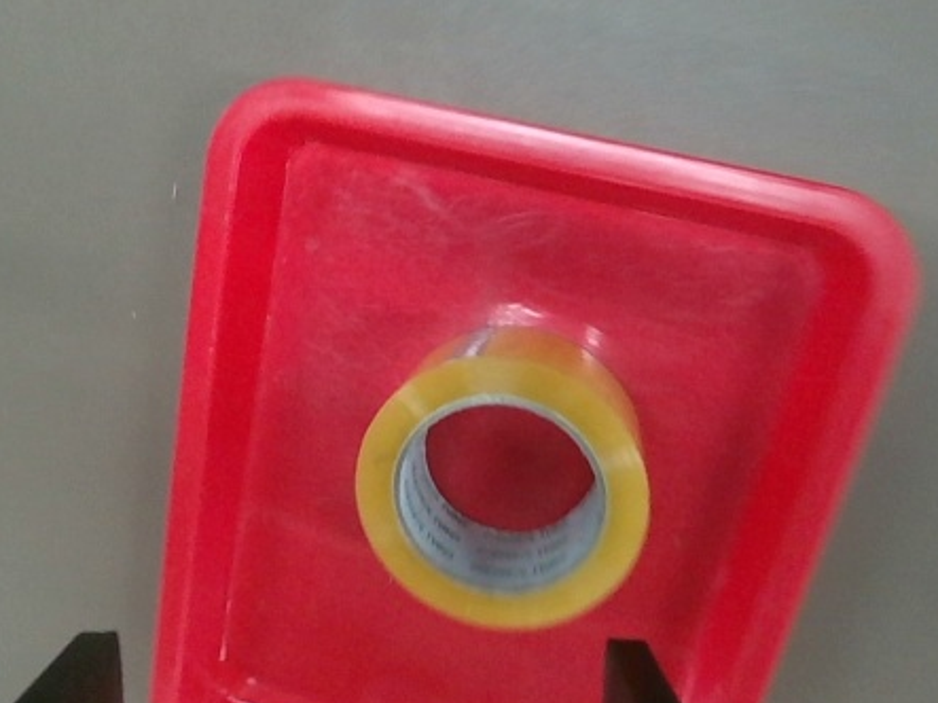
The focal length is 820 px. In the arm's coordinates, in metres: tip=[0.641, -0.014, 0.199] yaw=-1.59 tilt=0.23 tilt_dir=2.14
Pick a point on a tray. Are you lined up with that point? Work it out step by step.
Tray: pixel (380, 272)
Spot straight below the gripper: (483, 387)
Gap right in the image ≈ -0.044 m
Gap up in the image ≈ 0.049 m
Image right, in the arm's axes = (cos(yaw), sin(yaw)) = (cos(-1.59), sin(-1.59)) = (-0.019, -1.000)
Image up, in the arm's axes = (-sin(yaw), cos(yaw)) = (1.000, -0.019)
Move = gap right · image right + gap up · image up = -0.044 · (-0.019, -1.000) + 0.049 · (1.000, -0.019) = (0.050, 0.043) m
Goal = tip + move = (0.641, -0.014) + (0.050, 0.043) = (0.691, 0.029) m
Distance to move = √(0.050² + 0.043²) = 0.066 m
Lined up (within 0.02 m)? 0.066 ≥ 0.02, so no
